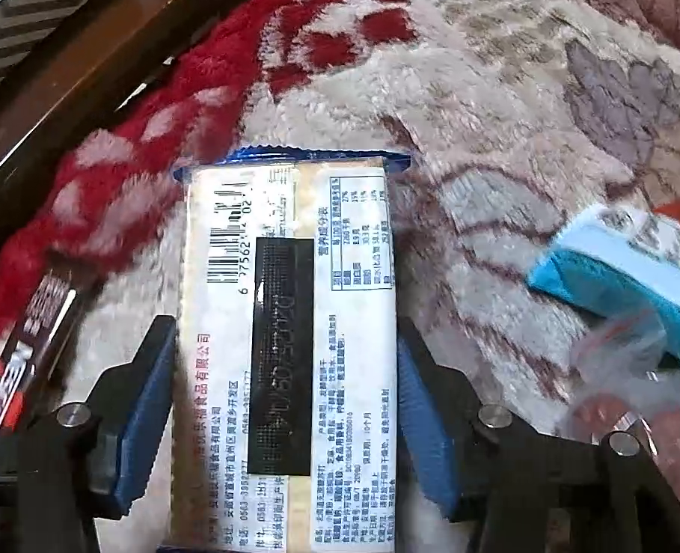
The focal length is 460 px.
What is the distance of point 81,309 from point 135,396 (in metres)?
0.075

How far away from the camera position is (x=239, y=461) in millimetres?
101

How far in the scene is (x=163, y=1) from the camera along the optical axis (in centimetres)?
19.0

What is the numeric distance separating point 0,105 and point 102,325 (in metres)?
0.124

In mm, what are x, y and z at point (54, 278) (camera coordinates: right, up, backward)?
(-99, -3, -139)

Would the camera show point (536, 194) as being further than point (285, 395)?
Yes

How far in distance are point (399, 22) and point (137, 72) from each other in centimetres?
13.1

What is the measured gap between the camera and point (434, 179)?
166 mm

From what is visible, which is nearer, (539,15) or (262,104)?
(262,104)

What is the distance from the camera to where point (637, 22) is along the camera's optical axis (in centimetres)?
25.0

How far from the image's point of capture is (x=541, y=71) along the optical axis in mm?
195

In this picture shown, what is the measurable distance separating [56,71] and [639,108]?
0.298 m

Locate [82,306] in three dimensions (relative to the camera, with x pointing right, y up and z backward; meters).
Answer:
(-0.087, -0.012, -0.141)

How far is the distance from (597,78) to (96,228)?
0.247 metres

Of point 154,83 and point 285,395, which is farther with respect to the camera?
point 154,83

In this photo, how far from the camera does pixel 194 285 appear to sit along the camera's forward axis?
0.372ft

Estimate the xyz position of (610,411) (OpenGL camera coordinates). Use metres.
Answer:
(0.069, -0.036, -0.099)

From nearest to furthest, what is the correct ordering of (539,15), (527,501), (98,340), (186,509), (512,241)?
1. (527,501)
2. (186,509)
3. (98,340)
4. (512,241)
5. (539,15)

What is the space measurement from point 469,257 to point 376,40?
112 mm

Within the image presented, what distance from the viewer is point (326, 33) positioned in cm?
19.5

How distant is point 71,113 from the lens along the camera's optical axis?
0.545 ft

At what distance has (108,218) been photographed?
5.88 inches

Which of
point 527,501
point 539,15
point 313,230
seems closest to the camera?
point 527,501
